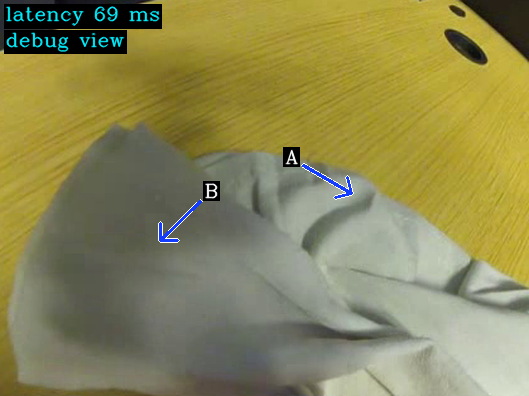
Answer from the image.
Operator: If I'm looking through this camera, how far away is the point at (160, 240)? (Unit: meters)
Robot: 0.141 meters
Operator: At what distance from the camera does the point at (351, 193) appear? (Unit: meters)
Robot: 0.172 meters
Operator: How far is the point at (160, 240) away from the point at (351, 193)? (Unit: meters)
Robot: 0.083 meters
